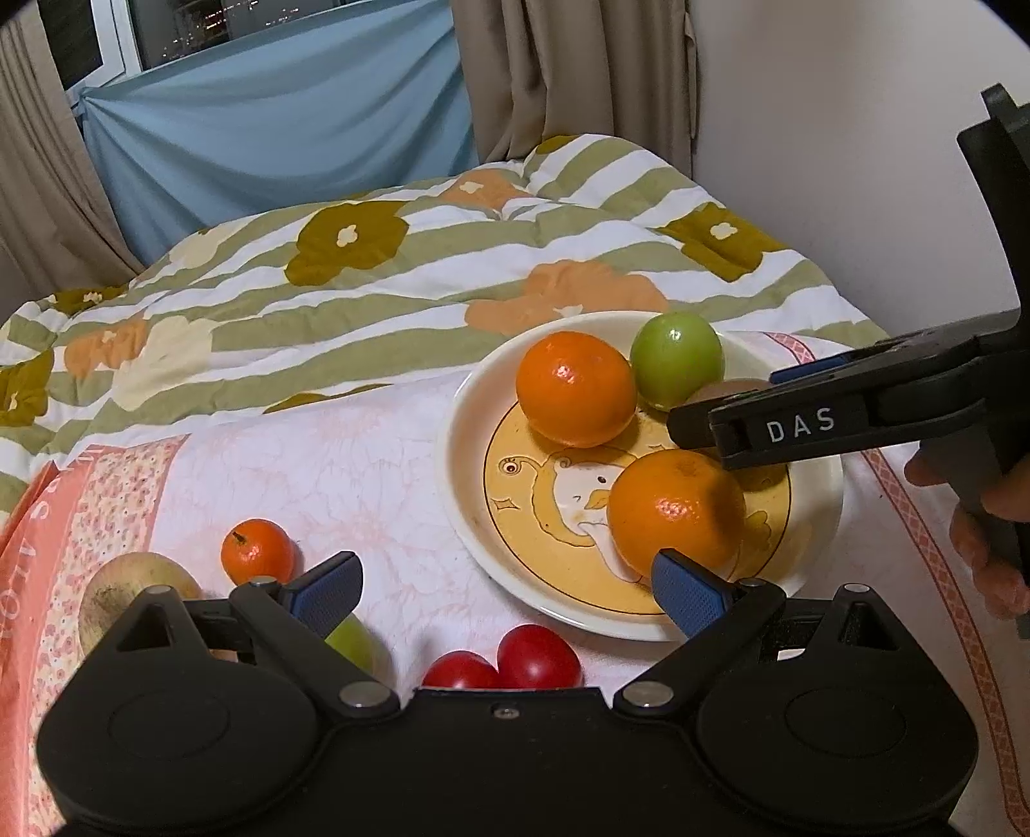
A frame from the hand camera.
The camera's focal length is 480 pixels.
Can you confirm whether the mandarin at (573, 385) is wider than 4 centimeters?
yes
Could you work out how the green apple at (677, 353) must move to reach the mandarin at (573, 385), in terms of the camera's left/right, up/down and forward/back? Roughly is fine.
left by 6 centimeters, down by 2 centimeters, back by 1 centimeter
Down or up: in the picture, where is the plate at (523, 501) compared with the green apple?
down
